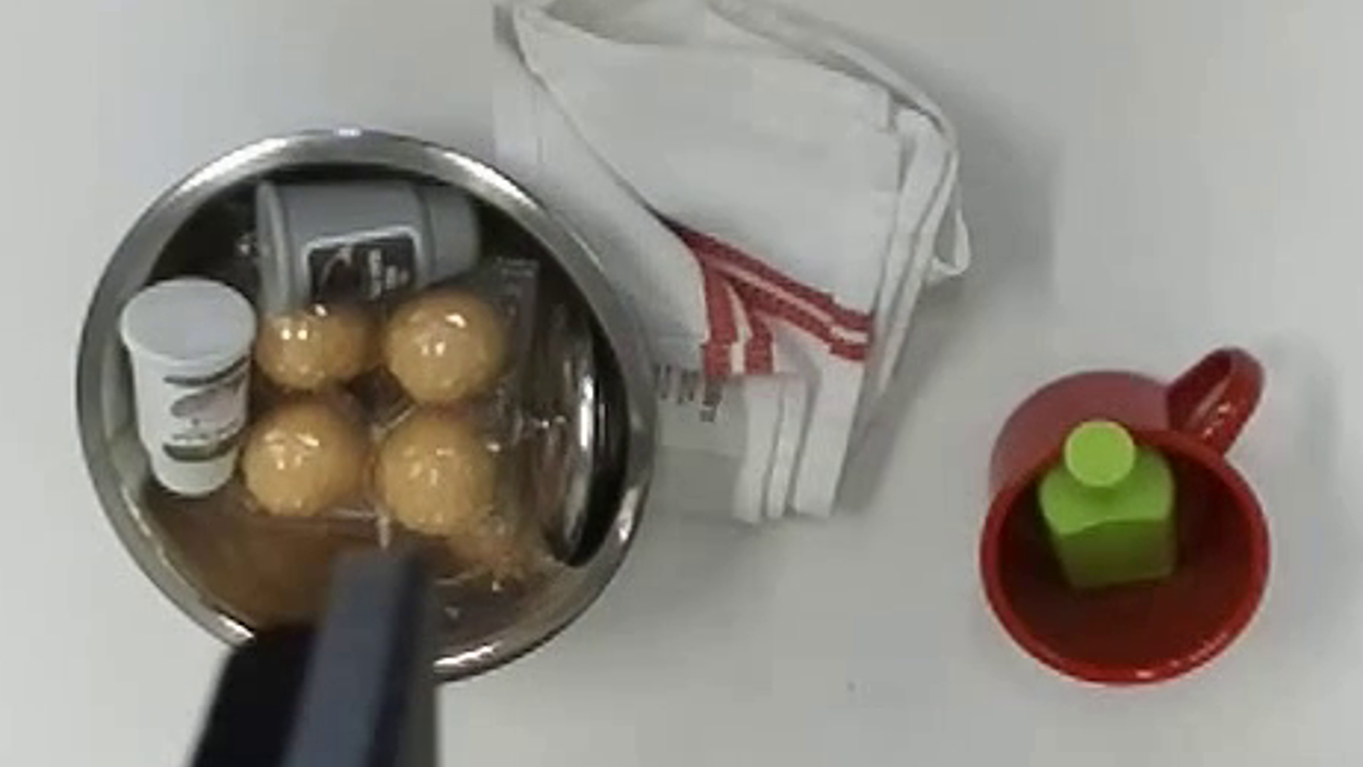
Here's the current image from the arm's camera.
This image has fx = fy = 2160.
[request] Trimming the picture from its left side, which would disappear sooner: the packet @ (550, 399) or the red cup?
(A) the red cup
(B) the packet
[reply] (B) the packet
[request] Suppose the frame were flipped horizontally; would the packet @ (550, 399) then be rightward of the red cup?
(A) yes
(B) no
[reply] (A) yes
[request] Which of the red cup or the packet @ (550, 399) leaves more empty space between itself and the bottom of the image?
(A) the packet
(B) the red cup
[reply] (A) the packet
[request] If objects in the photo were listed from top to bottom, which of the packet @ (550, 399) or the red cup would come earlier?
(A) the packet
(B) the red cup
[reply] (A) the packet
